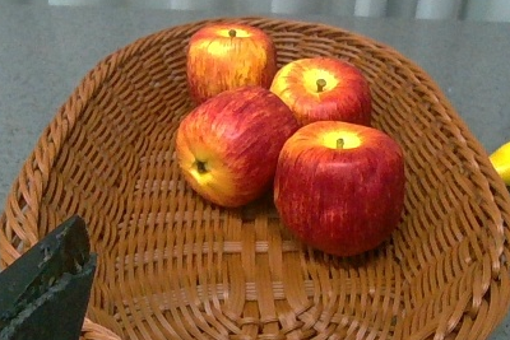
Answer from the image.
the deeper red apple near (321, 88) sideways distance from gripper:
Right: 40 millimetres.
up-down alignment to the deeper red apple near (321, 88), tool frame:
Down: 81 millimetres.
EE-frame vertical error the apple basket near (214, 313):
Down: 138 millimetres.
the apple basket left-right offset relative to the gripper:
Left: 24 millimetres.
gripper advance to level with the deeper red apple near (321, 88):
216 millimetres.
